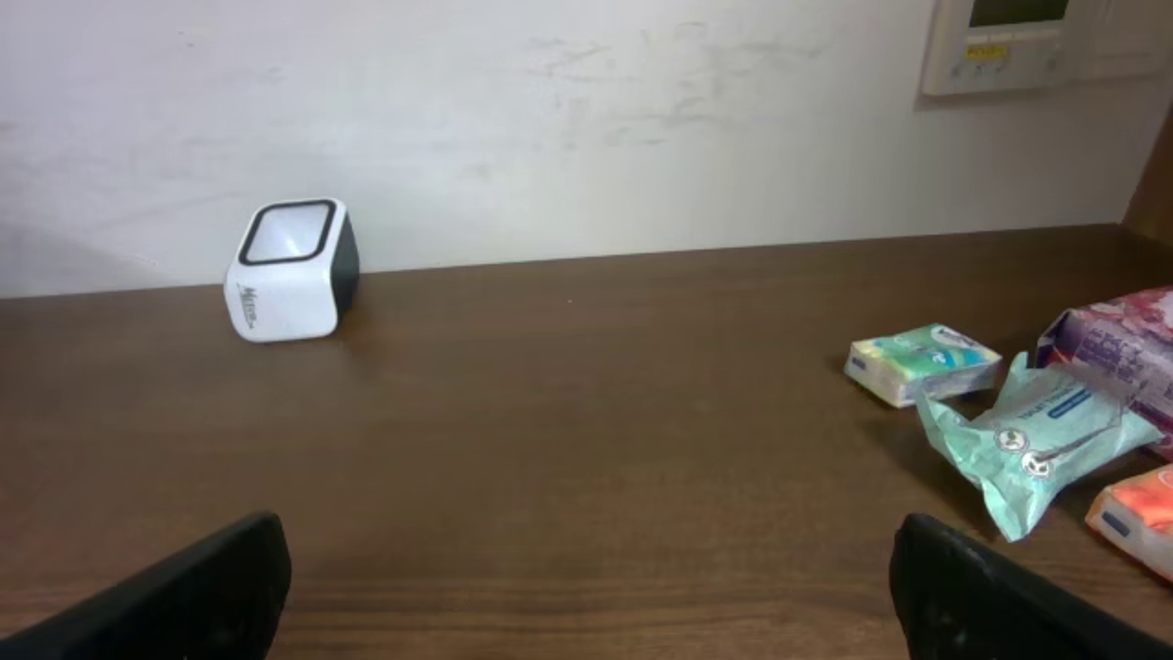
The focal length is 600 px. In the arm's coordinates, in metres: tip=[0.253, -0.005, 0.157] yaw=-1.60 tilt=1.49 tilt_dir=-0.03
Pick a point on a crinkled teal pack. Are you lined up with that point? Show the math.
Crinkled teal pack: at (1056, 428)
Going straight down, the gripper lands: below the image
Offset right in the image ≈ 0.229 m
Offset up in the image ≈ 0.168 m
Image right, in the arm's axes = (cos(yaw), sin(yaw)) = (cos(-1.60), sin(-1.60)) = (-0.029, -1.000)
Image up, in the arm's axes = (-sin(yaw), cos(yaw)) = (1.000, -0.029)
Move = offset right · image right + offset up · image up = 0.229 · (-0.029, -1.000) + 0.168 · (1.000, -0.029) = (0.161, -0.234) m
Target = tip + move = (0.253, -0.005) + (0.161, -0.234) = (0.414, -0.239) m
Distance to move = √(0.161² + (-0.234)²) = 0.284 m
Lined up (within 0.02 m)? 0.284 ≥ 0.02, so no
